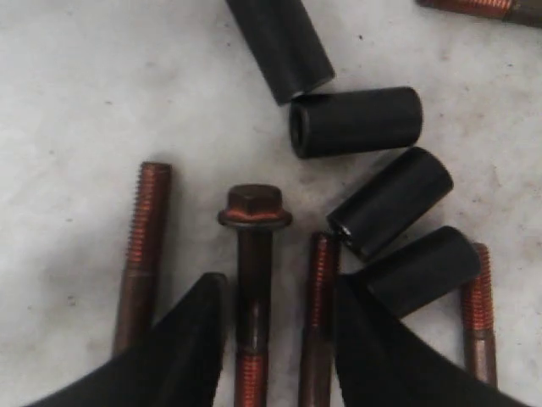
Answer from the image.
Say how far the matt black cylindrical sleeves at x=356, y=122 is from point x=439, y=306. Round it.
7cm
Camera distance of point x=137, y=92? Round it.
11cm
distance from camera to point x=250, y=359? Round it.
11cm
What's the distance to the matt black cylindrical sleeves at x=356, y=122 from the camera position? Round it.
10cm
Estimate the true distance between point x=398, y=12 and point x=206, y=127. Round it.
6cm
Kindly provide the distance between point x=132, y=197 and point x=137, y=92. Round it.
3cm
